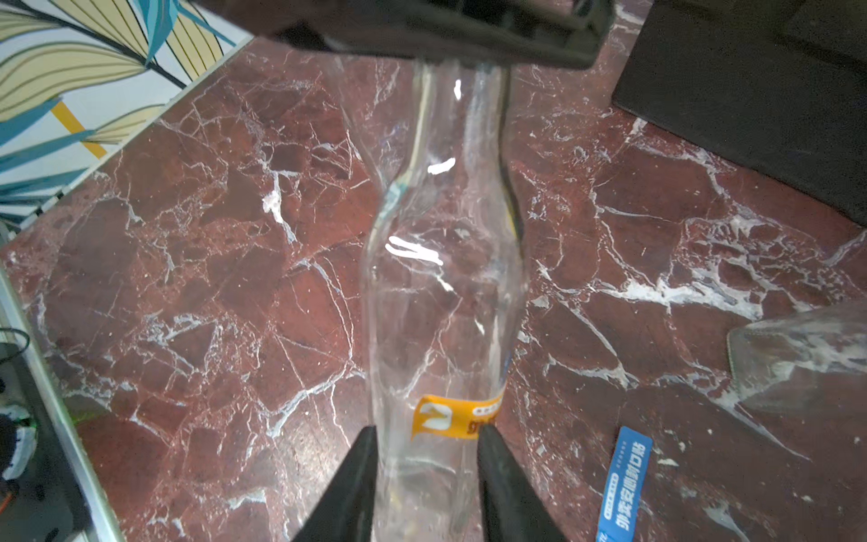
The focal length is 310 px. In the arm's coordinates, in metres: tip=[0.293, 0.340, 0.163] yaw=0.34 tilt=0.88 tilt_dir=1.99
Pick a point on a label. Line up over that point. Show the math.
Label: at (630, 460)
Where the gripper would land: (445, 422)
Offset right in the image ≈ 0.126 m
Offset up in the image ≈ -0.020 m
Image right, in the arm's axes = (cos(yaw), sin(yaw)) = (cos(0.34), sin(0.34)) = (0.943, 0.333)
Image up, in the arm's axes = (-sin(yaw), cos(yaw)) = (-0.333, 0.943)
Move = offset right × image right + offset up × image up = 0.126 × (0.943, 0.333) + (-0.020) × (-0.333, 0.943) = (0.125, 0.023) m
New position = tip + move = (0.293, 0.340) + (0.125, 0.023) = (0.418, 0.363) m
Distance to move = √(0.125² + 0.023²) = 0.127 m
Lined up before moving (within 0.02 m)? 0.127 ≥ 0.02, so no
